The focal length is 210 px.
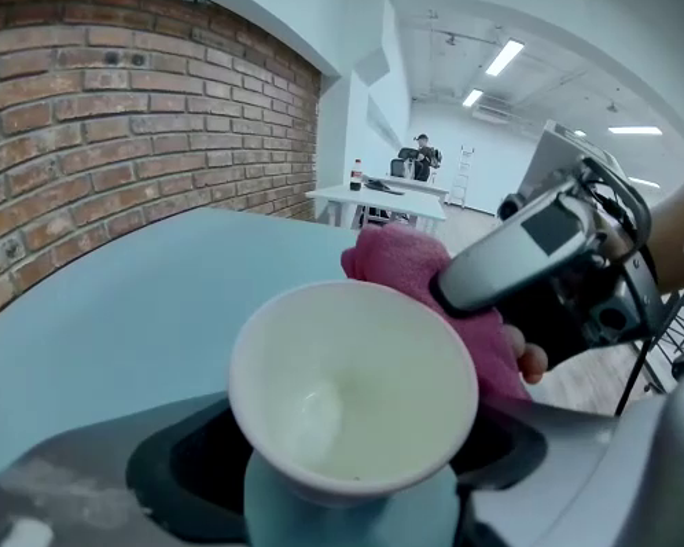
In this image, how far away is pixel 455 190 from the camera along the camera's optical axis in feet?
14.150

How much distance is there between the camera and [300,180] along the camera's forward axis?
111.8 centimetres

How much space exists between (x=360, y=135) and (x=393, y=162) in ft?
5.449

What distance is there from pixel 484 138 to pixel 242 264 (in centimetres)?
555.9

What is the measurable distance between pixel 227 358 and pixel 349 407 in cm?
12.6

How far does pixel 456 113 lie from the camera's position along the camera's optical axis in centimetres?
362.1

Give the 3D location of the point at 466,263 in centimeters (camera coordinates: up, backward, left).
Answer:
(0.5, -8.6, -5.6)

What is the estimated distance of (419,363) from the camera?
82 millimetres

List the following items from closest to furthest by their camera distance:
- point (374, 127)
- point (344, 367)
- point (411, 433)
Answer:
point (411, 433) < point (344, 367) < point (374, 127)

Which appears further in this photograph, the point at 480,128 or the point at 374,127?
the point at 480,128

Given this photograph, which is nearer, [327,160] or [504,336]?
[504,336]

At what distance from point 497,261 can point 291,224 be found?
42.7cm

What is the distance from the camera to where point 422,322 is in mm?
90

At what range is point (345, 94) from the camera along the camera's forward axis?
0.992 meters

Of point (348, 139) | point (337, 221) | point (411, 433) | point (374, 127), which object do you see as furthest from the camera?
point (374, 127)

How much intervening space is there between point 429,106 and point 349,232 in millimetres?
5254

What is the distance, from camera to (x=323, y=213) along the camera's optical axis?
1.374 metres

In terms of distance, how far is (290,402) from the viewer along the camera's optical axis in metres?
0.075

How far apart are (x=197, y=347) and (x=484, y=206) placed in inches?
218.96

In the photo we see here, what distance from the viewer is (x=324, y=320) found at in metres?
0.093

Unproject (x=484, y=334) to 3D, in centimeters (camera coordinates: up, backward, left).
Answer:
(-2.6, -7.9, -6.3)

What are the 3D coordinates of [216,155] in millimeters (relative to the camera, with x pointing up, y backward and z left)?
(394, -576, 410)

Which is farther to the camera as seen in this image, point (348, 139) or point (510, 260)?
point (348, 139)
